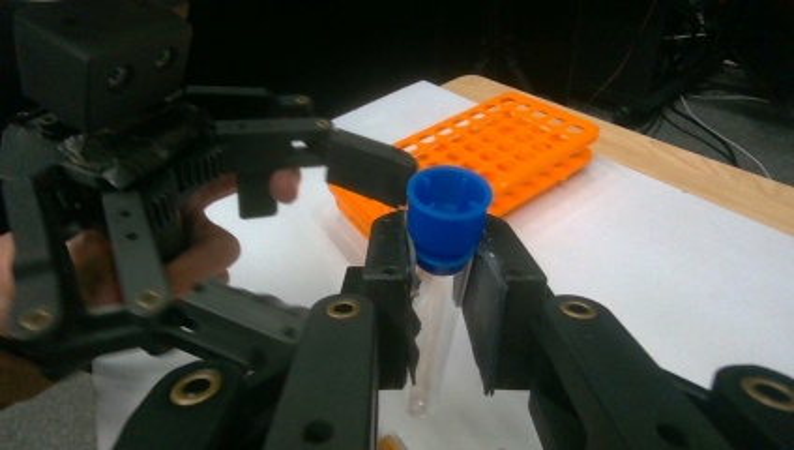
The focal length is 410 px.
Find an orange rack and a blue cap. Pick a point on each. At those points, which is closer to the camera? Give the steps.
Orange rack: pixel (517, 139), depth ~ 39.2 cm
Blue cap: pixel (450, 195), depth ~ 9.1 cm
Comparison: 9.1 < 39.2
Closer: blue cap
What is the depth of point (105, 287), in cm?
14.4
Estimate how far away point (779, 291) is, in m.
0.284
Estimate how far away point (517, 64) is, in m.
1.555
